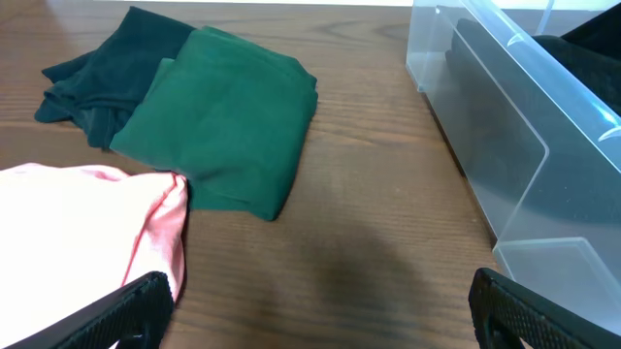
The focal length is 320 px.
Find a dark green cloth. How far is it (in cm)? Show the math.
Location: (216, 127)
Endpoints: (146, 97), (300, 154)
Apparent span = √((300 − 146)² + (154 − 97)²) = 164 px
Real span ≈ 12.6 cm
Depth = focal length × real span ÷ apparent span = 320 × 12.6 ÷ 164 = 24.6 cm
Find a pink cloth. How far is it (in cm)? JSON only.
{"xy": [91, 218], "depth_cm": 20.1}
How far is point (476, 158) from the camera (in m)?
0.251
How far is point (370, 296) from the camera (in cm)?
21.5
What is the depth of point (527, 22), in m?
0.493
